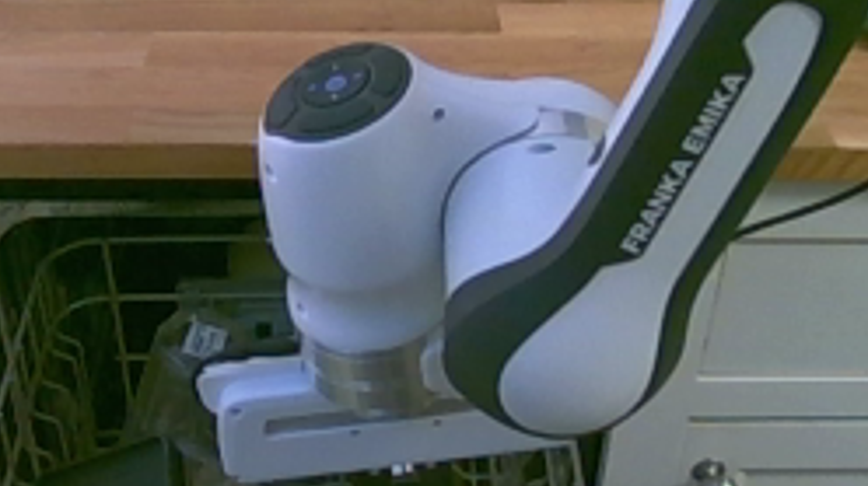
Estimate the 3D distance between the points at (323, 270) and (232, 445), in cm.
16.1
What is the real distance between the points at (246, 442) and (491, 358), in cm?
22.7
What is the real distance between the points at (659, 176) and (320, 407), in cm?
27.6
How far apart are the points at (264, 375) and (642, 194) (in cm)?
27.7
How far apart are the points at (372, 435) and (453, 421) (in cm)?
4.5
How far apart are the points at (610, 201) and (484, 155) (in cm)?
10.9
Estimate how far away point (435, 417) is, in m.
0.751
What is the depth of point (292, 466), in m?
0.776
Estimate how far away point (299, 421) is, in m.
0.754
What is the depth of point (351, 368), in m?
0.687
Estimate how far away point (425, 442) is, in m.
0.763
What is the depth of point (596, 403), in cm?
57.7
